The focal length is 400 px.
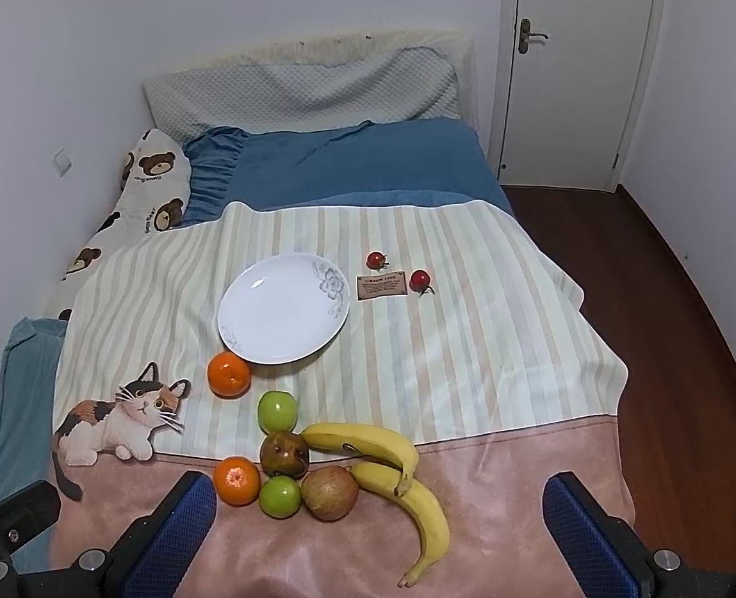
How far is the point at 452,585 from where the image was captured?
328 millimetres

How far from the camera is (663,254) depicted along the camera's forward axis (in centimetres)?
176.5

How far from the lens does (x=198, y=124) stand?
5.401 feet

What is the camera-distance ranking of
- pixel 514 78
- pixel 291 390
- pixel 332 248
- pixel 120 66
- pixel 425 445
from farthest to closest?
pixel 514 78 > pixel 120 66 > pixel 332 248 > pixel 291 390 > pixel 425 445

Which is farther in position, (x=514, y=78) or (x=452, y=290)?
(x=514, y=78)

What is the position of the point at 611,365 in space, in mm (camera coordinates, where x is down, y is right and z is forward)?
(77, 323, 451)

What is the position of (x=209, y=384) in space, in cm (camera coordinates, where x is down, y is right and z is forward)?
(11.2, -22.0, 50.9)

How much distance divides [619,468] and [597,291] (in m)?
1.43

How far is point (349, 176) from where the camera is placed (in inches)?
55.52

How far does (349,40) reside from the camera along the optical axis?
1.47m

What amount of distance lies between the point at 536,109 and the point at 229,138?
1.51 meters

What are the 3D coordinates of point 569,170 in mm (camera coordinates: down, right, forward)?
(-804, 1171, 2061)

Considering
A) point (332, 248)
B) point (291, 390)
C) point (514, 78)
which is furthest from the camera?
point (514, 78)

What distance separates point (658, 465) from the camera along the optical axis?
1.04 m

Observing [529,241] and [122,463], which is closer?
[122,463]

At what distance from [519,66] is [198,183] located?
1561 millimetres

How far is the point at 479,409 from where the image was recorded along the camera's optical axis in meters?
0.44

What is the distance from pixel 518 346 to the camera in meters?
0.48

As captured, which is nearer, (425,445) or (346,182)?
(425,445)

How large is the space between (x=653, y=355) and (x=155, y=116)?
2486 millimetres

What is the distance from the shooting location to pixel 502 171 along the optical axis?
2.08 m

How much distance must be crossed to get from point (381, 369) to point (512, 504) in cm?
23.2

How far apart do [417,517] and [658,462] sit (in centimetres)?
123.6
